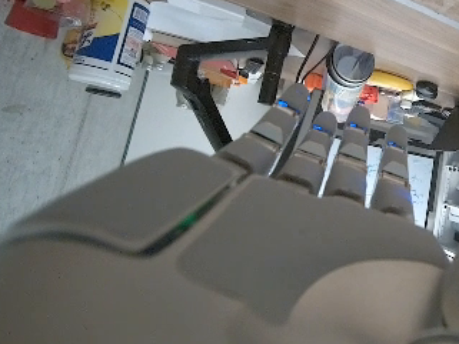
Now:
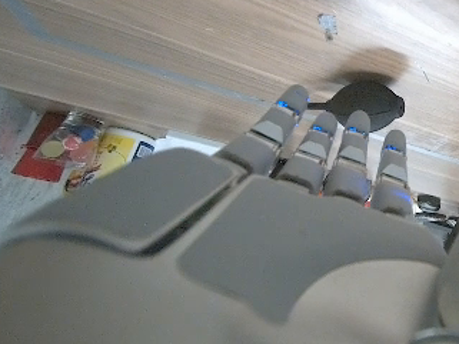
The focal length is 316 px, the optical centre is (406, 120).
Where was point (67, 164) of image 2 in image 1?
[61, 22]
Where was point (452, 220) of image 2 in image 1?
[447, 111]
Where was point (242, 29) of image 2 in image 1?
out of view
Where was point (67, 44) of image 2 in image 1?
out of view
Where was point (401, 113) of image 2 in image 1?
out of view
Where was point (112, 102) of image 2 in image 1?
out of view
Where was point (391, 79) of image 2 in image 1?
out of view
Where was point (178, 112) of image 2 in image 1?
out of view
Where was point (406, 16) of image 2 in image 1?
out of view
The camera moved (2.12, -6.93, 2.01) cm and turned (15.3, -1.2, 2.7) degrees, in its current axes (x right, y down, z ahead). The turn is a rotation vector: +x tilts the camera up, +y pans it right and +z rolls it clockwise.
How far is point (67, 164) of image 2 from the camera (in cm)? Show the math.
In image 1: (61, 22)
Lens distortion: small, but non-square pixels can throw off triangulation
Depth ≈ 70.8 cm
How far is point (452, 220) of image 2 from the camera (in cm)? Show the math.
In image 1: (447, 111)
Lens distortion: small, but non-square pixels can throw off triangulation
Depth ≈ 130.4 cm
